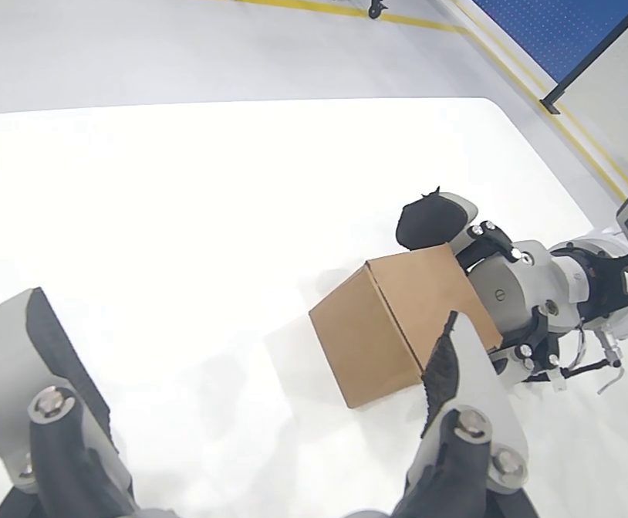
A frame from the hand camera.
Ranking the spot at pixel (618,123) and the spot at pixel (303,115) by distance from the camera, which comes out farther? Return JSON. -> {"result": "spot at pixel (618,123)"}
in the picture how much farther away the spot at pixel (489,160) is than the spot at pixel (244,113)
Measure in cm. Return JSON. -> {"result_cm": 19.8}
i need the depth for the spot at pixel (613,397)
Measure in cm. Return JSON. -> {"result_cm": 43.3}
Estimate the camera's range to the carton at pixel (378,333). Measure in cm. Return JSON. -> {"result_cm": 23.4}
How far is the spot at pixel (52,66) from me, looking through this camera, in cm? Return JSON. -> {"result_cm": 111.2}
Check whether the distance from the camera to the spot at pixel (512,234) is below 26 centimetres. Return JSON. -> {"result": false}
